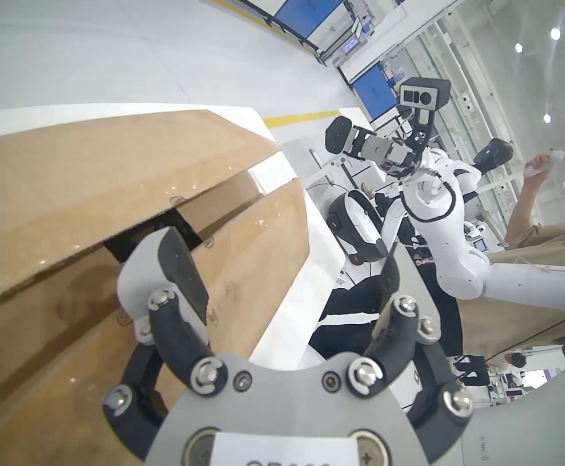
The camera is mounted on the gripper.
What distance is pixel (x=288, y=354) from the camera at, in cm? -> 43.4cm.
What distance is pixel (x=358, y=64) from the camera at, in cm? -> 526.9cm.
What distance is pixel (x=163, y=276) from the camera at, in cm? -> 8.1cm.
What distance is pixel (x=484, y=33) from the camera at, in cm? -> 412.4cm.
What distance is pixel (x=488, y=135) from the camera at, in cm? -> 490.1cm.
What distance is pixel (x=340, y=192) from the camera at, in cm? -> 252.7cm.
